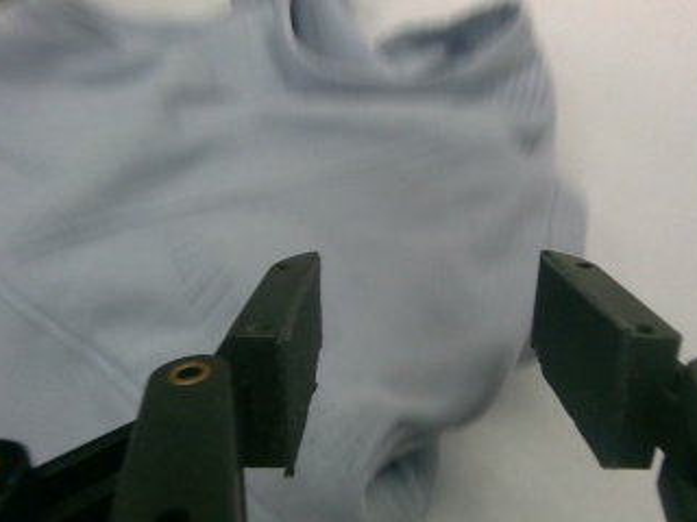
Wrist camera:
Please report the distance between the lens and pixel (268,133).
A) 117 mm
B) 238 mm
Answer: B)
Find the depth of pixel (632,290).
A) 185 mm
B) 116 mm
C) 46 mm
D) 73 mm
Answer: A)
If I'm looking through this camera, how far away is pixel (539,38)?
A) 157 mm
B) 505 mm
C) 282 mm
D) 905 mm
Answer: C)
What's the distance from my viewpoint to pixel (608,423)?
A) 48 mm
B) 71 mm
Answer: B)
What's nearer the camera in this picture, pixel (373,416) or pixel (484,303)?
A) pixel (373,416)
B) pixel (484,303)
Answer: A)
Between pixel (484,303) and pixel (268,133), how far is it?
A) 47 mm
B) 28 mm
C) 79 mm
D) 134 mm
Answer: D)
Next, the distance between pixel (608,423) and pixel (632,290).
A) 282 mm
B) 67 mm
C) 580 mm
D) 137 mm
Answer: D)
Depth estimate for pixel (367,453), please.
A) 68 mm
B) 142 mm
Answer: B)
